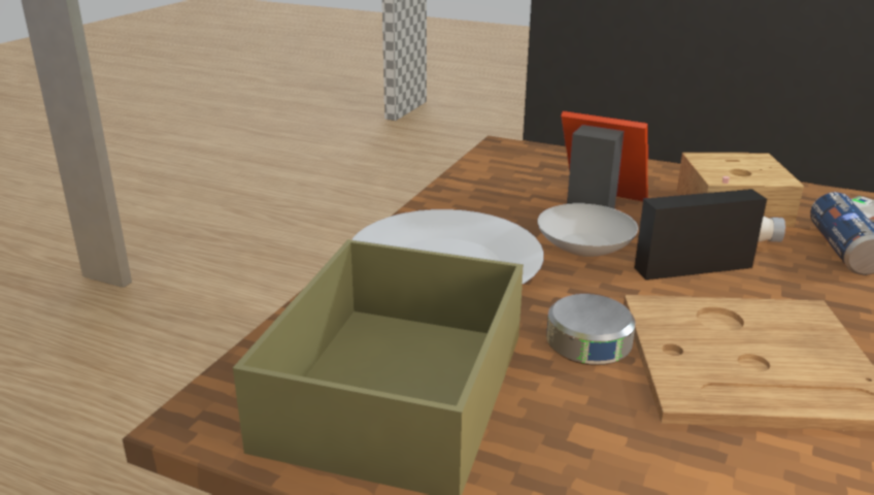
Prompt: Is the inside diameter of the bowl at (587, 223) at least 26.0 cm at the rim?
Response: Nope

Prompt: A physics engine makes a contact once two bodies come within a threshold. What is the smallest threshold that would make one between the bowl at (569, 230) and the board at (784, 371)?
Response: Approximately 7.9 cm

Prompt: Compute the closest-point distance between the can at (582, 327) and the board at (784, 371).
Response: Approximately 0.5 cm

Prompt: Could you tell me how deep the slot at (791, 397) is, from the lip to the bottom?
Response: Approximately 0.3 cm

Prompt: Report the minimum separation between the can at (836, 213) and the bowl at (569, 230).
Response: Approximately 23.5 cm

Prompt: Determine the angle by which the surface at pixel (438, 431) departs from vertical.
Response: Approximately 0 deg

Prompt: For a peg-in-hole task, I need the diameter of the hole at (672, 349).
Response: Approximately 2.1 cm

